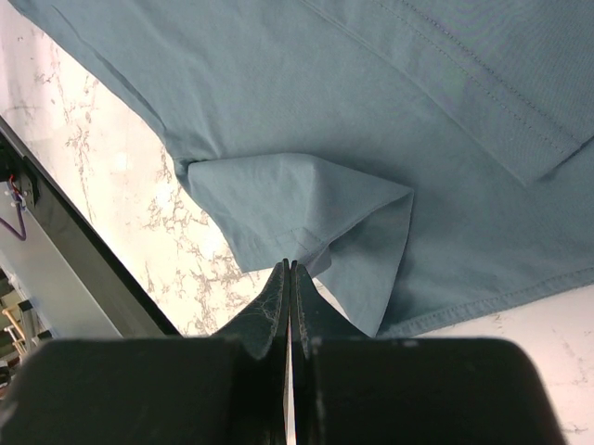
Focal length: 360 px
Say whether the spot at (191,15) is located less than 12 cm from the camera that shot this. Yes or no?
no
What's the as-the-crow-flies distance from the spot at (479,322) to the spot at (315,110)?
15.3 cm
Tell me the distance from the camera to the spot at (191,149).
30.7 cm
depth of the spot at (315,110)
22.0 cm
Distance of the spot at (318,98) relative to the spot at (264,128)?
4.9 cm
